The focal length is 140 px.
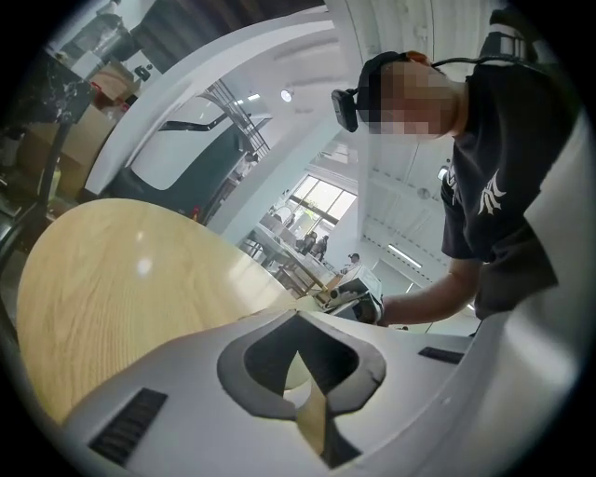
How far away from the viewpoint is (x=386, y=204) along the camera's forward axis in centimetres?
274.6

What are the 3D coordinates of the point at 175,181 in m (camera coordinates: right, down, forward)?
(-0.833, -0.390, 0.730)

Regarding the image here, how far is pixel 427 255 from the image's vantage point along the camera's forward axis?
2.855m

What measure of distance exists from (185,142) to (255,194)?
1.989 ft

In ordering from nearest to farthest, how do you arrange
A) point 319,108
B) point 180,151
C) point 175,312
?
point 175,312, point 180,151, point 319,108

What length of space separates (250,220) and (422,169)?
94.64 inches

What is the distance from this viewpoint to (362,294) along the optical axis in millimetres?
230

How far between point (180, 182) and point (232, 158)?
429 mm

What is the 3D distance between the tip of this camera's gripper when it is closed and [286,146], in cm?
105.3

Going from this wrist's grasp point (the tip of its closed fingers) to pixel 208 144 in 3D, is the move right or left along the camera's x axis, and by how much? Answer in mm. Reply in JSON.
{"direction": "left", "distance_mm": 641}

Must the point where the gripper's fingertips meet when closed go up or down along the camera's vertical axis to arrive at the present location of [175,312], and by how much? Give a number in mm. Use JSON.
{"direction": "down", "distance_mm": 43}

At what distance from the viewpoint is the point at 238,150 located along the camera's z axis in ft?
3.123

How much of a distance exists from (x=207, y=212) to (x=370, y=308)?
128.5 cm

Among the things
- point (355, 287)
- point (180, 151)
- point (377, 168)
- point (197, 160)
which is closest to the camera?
point (355, 287)

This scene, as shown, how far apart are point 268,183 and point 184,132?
26.54 inches

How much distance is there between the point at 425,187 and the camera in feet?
5.749

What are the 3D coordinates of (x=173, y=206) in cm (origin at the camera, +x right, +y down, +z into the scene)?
(-88.2, -23.0, 78.5)

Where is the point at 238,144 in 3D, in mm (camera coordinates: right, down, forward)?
(-463, -725, 917)

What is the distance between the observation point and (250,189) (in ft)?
2.845

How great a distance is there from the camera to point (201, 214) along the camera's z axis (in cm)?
101.4

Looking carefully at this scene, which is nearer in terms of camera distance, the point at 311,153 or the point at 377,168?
the point at 311,153

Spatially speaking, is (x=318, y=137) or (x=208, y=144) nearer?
(x=208, y=144)

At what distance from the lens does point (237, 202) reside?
0.877 metres

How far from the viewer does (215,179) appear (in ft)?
3.176

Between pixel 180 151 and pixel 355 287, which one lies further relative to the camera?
pixel 180 151

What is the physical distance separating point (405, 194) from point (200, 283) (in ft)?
9.086

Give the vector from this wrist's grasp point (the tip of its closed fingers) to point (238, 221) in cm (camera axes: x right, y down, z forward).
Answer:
(-40.3, -16.9, 76.8)
